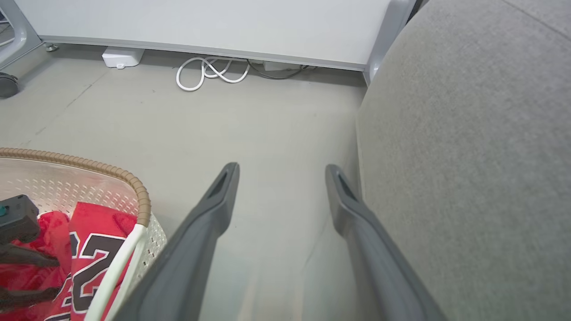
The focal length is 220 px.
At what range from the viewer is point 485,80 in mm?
134

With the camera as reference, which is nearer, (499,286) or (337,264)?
(499,286)

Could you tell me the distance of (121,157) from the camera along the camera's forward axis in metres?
0.439

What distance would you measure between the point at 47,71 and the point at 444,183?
96.0 centimetres

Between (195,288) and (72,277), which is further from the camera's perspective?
(72,277)

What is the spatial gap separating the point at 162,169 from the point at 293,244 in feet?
0.957

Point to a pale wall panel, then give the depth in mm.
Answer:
(200, 22), 523 mm

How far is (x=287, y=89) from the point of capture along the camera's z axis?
61.4 centimetres

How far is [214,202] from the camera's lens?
0.079 meters

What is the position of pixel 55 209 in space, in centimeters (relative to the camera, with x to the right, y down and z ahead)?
(-34.9, 7.7, 31.6)

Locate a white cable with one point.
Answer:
(209, 73)

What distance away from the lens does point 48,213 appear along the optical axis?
0.314 meters

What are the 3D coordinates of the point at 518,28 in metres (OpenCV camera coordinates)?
(0.152, -0.084, 0.129)

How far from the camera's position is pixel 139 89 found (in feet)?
1.866

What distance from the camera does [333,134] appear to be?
521mm

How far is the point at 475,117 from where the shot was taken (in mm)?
132

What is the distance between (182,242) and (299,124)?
1.600 feet

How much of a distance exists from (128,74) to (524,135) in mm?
790

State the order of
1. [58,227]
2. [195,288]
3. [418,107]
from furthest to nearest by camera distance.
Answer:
1. [58,227]
2. [418,107]
3. [195,288]
